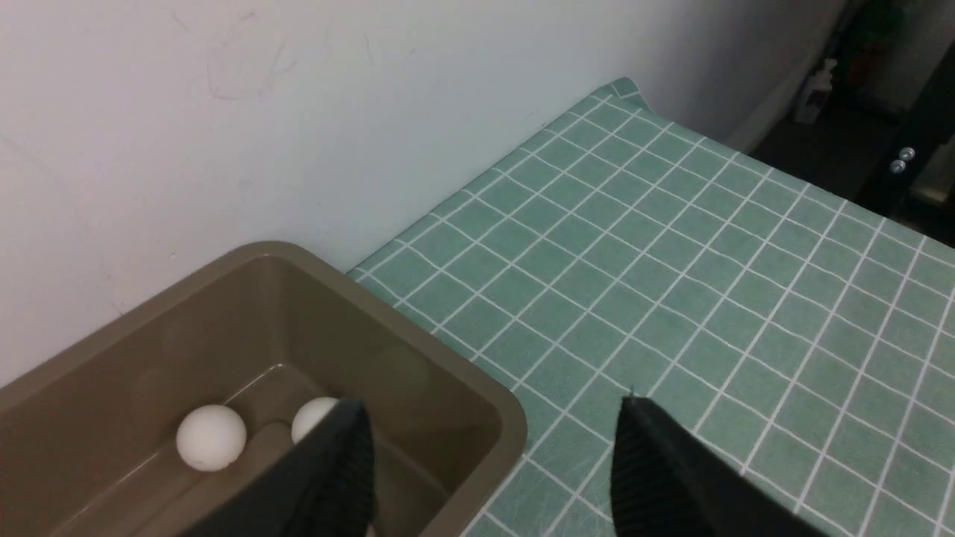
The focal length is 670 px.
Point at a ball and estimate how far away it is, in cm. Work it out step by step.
Pixel: (210, 435)
Endpoints: (211, 405), (211, 470)
Apparent span = 470 - 405 = 65 px
Physical span ≈ 3.9 cm
Depth = focal length * physical span / apparent span = 670 * 3.9 / 65 = 40.2 cm
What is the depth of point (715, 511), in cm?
8.0
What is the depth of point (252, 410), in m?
0.460
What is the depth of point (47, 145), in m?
0.312
